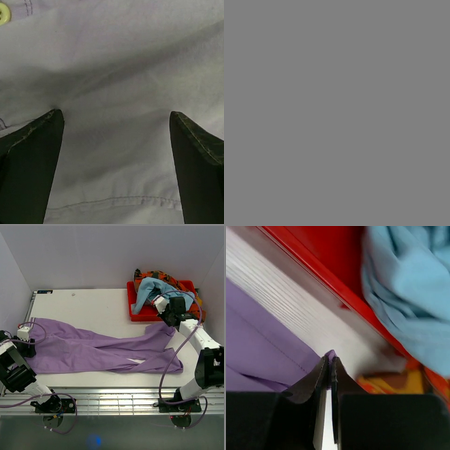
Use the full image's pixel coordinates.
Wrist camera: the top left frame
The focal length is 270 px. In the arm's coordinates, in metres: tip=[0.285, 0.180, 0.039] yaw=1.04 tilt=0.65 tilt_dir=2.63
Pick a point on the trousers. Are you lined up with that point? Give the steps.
Trousers: pixel (184, 24)
Going straight down, the gripper lands at: (115, 113)
Offset right in the picture ≈ 0.035 m
Offset up in the picture ≈ 0.051 m
Picture right, in the arm's axes = (cos(yaw), sin(yaw)) = (cos(1.04), sin(1.04)) = (0.506, 0.862)
Picture up, in the arm's axes = (-sin(yaw), cos(yaw)) = (-0.862, 0.506)
Move = offset right × picture right + offset up × picture up = 0.035 × (0.506, 0.862) + 0.051 × (-0.862, 0.506) = (-0.026, 0.056) m
New position = tip + move = (0.285, 0.180) + (-0.026, 0.056) = (0.259, 0.236) m
Length of the move = √((-0.026)² + 0.056²) = 0.062 m
Lined up (within 0.02 m)? 0.062 ≥ 0.02, so no
